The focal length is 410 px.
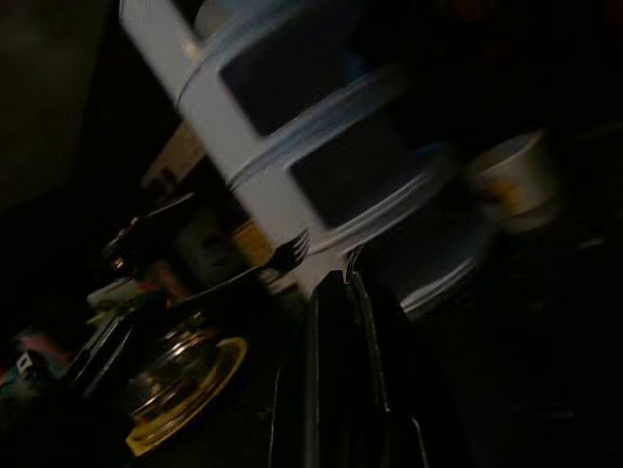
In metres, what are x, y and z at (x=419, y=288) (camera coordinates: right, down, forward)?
(0.117, 0.059, 0.450)

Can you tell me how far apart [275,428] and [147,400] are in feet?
1.923

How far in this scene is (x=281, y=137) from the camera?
0.423 meters

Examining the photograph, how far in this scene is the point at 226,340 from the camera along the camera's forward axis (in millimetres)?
701

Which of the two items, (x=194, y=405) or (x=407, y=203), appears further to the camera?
(x=194, y=405)

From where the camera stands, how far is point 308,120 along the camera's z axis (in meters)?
0.418

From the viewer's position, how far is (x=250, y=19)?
1.288 ft

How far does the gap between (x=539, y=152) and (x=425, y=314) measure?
0.211 meters

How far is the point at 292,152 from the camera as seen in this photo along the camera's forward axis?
423mm

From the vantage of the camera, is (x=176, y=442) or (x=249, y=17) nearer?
(x=249, y=17)

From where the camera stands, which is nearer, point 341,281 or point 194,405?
point 341,281

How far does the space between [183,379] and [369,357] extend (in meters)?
0.579

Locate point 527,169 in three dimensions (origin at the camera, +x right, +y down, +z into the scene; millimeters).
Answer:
(229, -70, 436)

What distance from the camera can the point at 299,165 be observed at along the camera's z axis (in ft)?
1.395

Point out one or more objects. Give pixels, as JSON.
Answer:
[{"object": "fork", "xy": [278, 256]}]

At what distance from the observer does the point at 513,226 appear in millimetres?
461

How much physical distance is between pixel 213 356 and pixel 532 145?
1.681 feet

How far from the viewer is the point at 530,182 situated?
439mm
